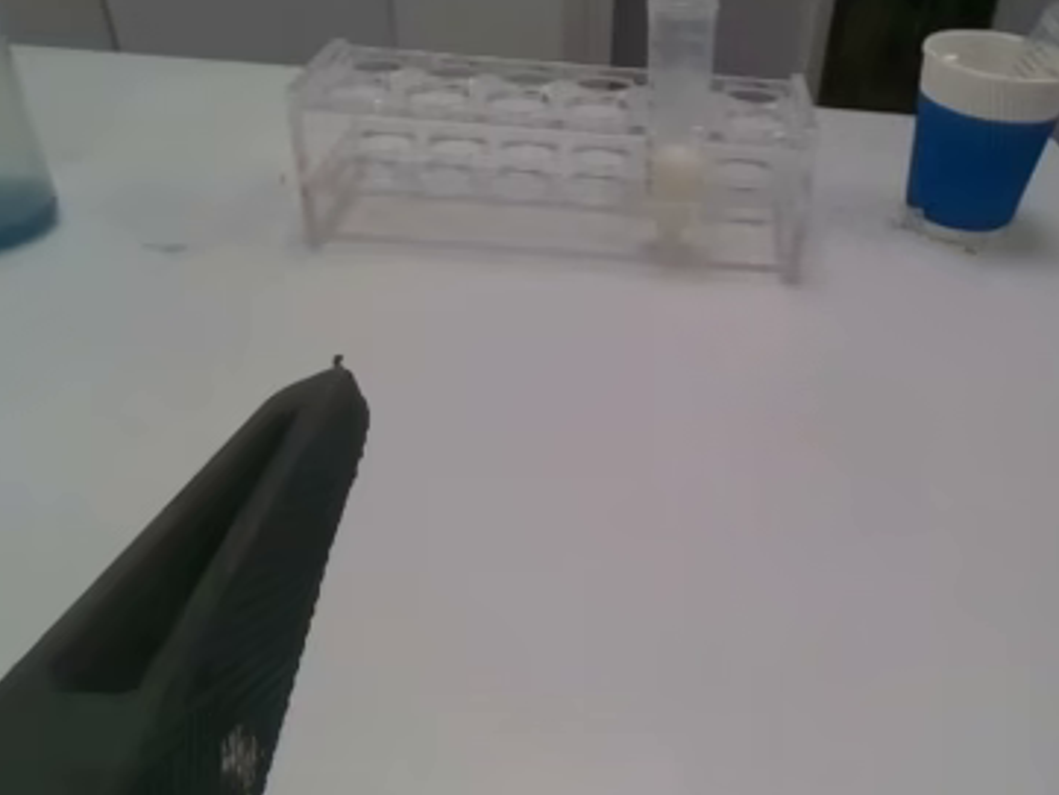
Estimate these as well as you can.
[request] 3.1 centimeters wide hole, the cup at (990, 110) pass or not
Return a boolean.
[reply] false
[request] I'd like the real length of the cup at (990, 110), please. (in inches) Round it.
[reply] 4 inches
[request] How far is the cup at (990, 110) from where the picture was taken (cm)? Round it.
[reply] 45 centimeters
